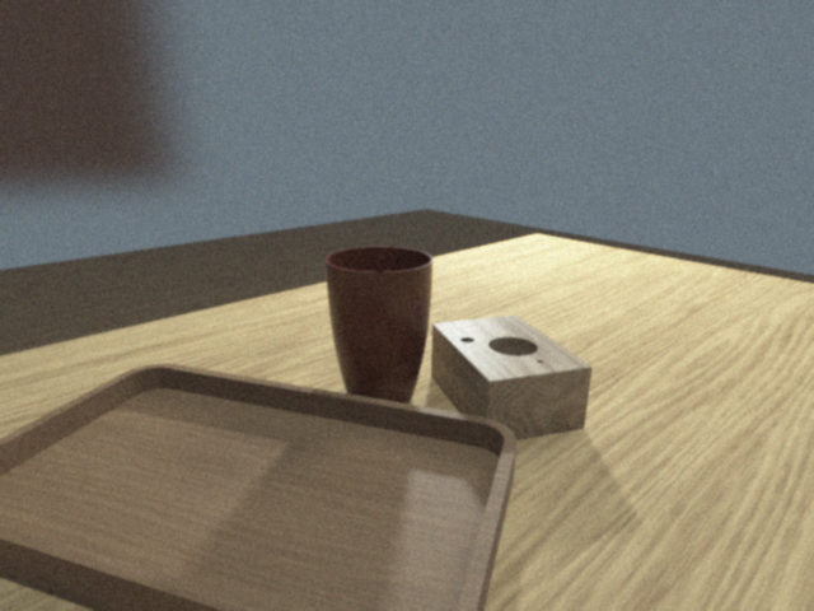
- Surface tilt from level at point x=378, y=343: 84°
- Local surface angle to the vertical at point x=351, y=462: 90°
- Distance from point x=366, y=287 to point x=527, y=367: 4.2 inches
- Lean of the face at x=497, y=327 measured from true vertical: 90°
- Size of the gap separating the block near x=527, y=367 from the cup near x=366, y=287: 0.5 inches
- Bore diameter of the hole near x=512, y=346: 1.3 inches
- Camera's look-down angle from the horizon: 19°
